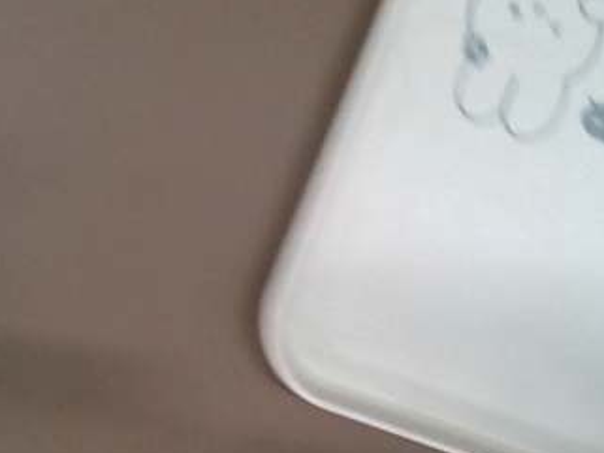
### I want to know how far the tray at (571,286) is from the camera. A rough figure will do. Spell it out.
twenty-nine centimetres

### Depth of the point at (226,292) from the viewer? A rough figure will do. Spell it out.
twenty-seven centimetres

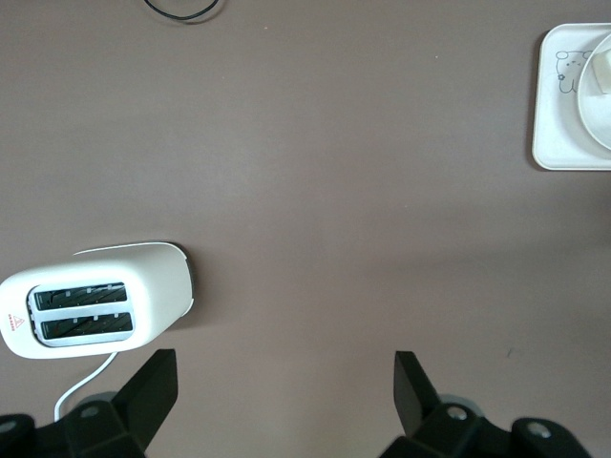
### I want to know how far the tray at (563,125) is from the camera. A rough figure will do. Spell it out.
fifty-nine centimetres

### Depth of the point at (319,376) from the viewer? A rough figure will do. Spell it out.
sixty-five centimetres

